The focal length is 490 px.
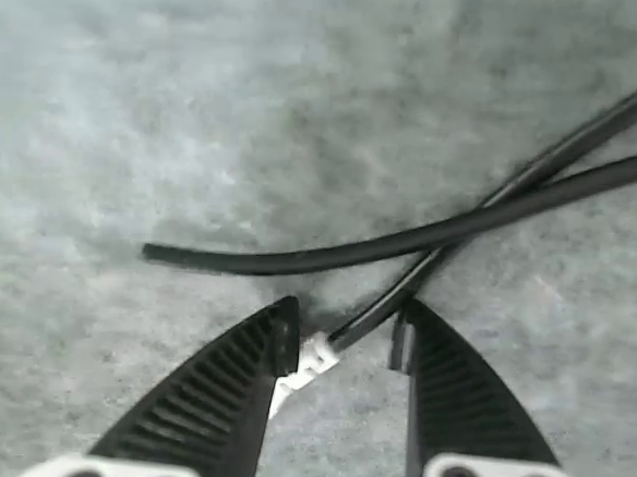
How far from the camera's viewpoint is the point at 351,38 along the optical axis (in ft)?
0.292

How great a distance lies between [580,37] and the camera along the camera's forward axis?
0.088m

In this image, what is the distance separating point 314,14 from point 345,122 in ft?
0.066

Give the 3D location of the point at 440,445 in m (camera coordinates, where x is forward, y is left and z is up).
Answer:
(0.081, -0.020, -0.035)

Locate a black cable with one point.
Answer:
(436, 264)

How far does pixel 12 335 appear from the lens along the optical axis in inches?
5.06

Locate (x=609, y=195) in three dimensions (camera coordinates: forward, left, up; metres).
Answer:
(0.104, -0.063, 0.009)

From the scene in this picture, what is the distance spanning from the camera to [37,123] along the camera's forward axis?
0.099 m

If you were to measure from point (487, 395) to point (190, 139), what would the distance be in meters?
0.076

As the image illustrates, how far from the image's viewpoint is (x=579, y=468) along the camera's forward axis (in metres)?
0.154

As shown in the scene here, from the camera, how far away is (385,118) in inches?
3.80

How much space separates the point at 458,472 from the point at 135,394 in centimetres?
9.8

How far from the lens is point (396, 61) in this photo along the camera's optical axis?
9.1 centimetres

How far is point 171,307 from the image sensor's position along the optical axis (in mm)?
123

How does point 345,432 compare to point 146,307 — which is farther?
point 345,432

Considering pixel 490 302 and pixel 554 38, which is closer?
pixel 554 38

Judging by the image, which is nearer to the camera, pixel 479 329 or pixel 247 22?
pixel 247 22

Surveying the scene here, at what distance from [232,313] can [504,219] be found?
0.068m
